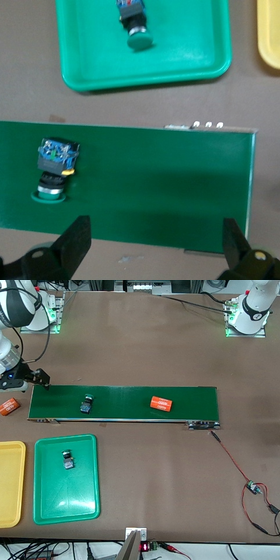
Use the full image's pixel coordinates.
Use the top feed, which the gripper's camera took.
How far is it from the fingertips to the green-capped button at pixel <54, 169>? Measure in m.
0.178m
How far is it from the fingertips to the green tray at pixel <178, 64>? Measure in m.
0.251m
